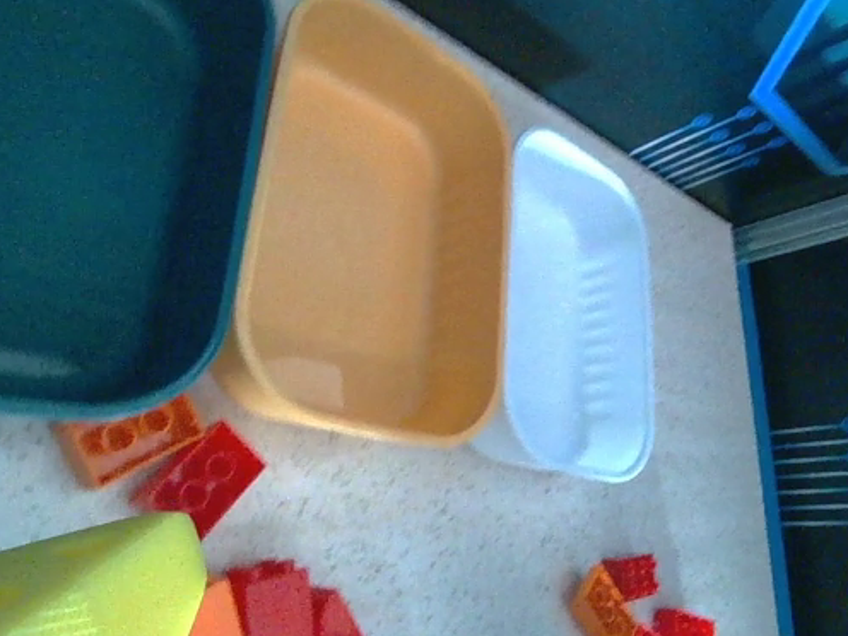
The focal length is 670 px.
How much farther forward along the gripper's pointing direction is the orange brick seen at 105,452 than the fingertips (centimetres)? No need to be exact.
Looks like 14 cm.
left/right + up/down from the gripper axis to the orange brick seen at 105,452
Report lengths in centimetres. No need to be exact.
You'd move 17 cm to the left and 10 cm down.
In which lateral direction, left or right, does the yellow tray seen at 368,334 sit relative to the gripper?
Easy: left.
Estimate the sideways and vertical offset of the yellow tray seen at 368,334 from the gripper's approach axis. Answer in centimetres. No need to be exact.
In the gripper's frame, pointing the fingers straight at the yellow tray seen at 368,334 calls for a shift of 10 cm to the left and 12 cm down.
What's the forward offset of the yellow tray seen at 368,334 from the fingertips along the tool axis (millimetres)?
282 mm.
